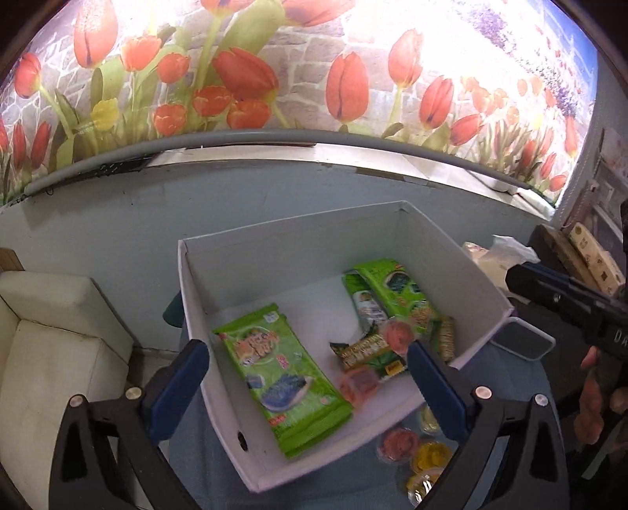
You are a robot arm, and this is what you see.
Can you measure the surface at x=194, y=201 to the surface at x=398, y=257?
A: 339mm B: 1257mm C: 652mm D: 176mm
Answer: A
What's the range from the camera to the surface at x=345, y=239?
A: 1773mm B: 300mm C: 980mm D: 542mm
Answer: B
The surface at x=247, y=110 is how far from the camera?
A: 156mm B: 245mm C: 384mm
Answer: B
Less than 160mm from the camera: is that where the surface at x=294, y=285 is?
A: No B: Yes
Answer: A
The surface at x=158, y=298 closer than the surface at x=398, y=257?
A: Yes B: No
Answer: B
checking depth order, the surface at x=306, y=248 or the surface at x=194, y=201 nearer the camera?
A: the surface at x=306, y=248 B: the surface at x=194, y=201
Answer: A
